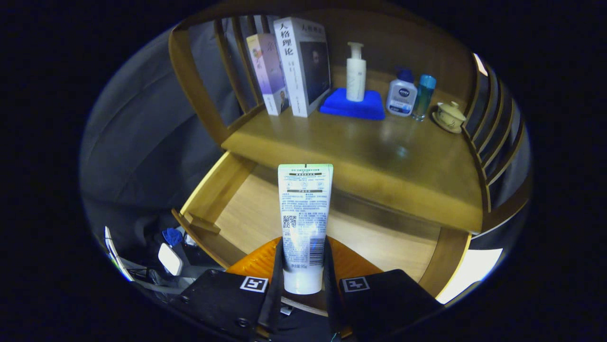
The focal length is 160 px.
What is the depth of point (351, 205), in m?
0.295
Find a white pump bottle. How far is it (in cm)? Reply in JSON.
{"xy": [357, 82], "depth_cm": 26.3}
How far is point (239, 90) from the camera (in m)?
0.259
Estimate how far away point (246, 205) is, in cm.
32.8
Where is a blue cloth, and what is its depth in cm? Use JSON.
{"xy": [338, 106], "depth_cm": 28.8}
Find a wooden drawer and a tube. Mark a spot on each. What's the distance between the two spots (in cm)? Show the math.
Wooden drawer: pixel (228, 215), depth ≈ 31.9 cm
Tube: pixel (304, 178), depth ≈ 10.8 cm
Offset across the image ≈ 20.6 cm
Depth offset = 31.9 − 10.8 = 21.1 cm
Straight-line distance = √(offset across the image² + depth offset²) = √(20.6² + 21.1²) = 29.5 cm
